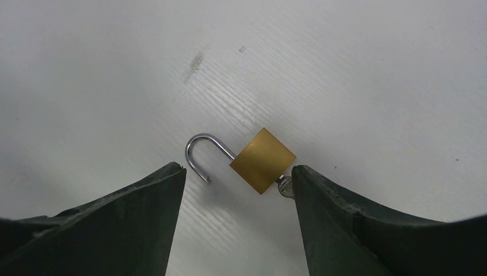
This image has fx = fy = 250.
> How far to the side of the end effector does the brass padlock lie? Roughly is fine. Use a full sentence.
In the left-right direction, the brass padlock is displaced from the claw by 2 centimetres to the right.
> Estimate how far from the lens the brass padlock is. Roughly is fine. Use a full sentence.
The brass padlock lies at roughly 17 centimetres from the camera.
